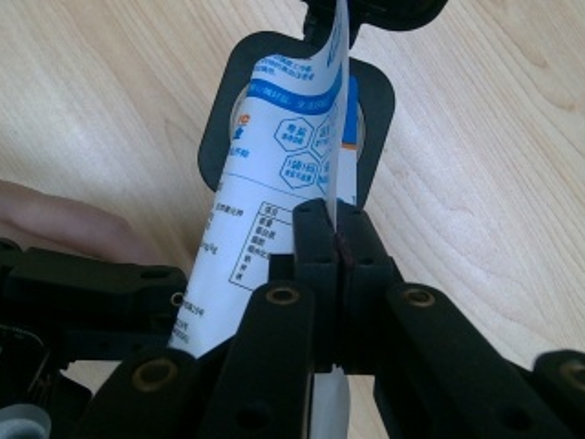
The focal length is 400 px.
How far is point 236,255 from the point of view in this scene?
11.7cm

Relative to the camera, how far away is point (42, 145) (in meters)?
0.240

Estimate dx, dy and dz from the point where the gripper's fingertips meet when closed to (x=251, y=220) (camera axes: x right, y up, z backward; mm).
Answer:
(-22, 6, -9)

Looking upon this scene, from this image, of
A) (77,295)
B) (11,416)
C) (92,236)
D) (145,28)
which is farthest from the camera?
(145,28)

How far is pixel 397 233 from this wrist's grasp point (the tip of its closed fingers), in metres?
0.150

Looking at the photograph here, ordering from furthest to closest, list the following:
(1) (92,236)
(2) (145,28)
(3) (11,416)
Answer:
(2) (145,28), (1) (92,236), (3) (11,416)

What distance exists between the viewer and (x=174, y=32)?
245 millimetres

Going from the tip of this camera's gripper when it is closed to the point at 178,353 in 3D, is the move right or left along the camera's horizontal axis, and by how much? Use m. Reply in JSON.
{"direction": "left", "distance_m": 0.027}

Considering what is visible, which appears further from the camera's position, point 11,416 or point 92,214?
point 92,214

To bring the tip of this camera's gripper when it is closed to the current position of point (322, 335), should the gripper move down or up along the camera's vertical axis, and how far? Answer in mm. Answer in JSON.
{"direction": "down", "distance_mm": 18}

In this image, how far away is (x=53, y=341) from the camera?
119 millimetres

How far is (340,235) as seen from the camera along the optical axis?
9.3 cm

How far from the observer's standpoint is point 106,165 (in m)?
0.242

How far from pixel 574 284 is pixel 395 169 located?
0.141 metres

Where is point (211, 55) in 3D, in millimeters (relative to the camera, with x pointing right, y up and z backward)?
(-50, 101, -246)

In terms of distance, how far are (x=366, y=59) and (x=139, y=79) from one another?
14.2cm

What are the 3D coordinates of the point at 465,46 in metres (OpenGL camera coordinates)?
(0.111, 0.111, -0.254)

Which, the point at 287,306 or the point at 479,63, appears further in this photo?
the point at 479,63

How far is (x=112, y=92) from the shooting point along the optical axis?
0.243 m

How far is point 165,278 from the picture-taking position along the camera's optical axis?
0.127 meters

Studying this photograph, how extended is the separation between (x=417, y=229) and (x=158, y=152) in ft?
0.554

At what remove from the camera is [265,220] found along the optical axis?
4.79 inches

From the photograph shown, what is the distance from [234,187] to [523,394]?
0.308ft

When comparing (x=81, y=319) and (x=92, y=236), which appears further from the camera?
(x=92, y=236)

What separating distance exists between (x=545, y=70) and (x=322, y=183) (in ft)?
0.716

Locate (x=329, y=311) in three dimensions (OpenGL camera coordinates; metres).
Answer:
(0.008, -0.019, -0.082)

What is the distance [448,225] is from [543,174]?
2.83 inches
